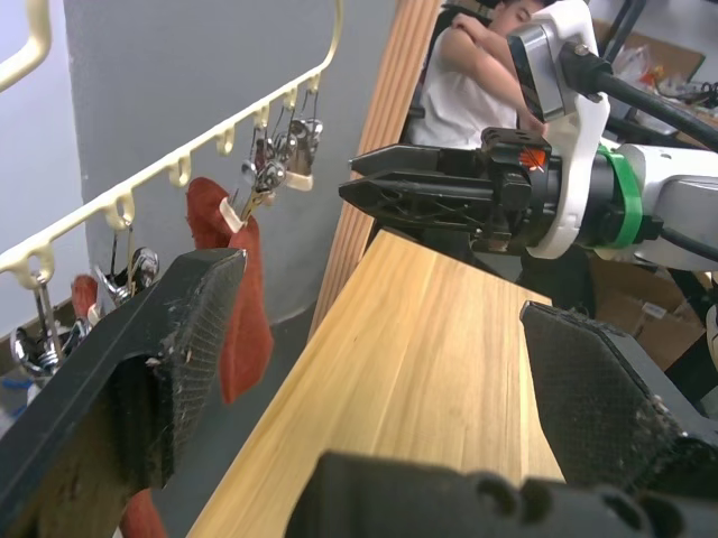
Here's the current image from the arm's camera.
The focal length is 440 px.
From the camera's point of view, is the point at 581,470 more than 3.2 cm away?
yep
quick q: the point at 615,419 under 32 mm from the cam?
nope
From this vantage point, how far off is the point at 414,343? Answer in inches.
The camera is 21 in from the point at 414,343.
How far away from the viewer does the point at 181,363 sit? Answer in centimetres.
Looks like 6 cm.
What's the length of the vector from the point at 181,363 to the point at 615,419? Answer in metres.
It's about 0.07 m.
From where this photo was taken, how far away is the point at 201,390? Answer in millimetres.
Roughly 74 mm.
